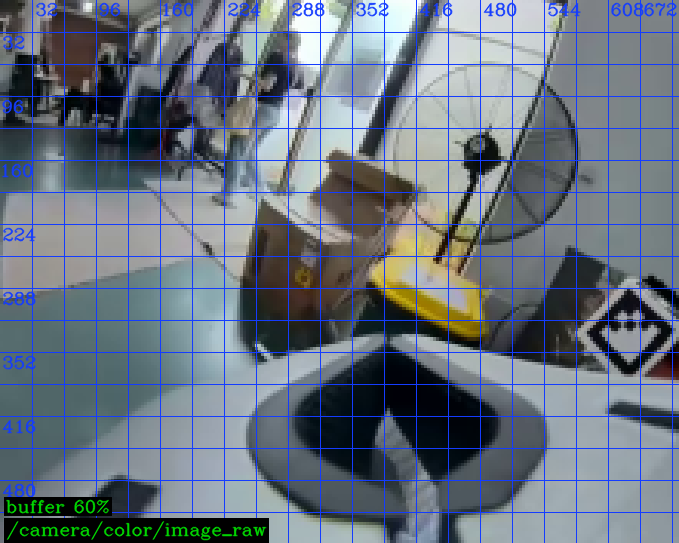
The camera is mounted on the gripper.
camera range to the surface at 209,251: 57.0 inches.
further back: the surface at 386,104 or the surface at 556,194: The surface at 386,104.
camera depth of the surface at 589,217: 32.6 inches.
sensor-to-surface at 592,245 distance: 33.6 inches.
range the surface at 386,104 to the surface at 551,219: 53.6 inches.
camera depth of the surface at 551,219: 37.1 inches.
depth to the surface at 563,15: 25.2 inches.
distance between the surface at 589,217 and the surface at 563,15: 57.3 inches.
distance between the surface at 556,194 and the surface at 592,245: 20.5 inches.
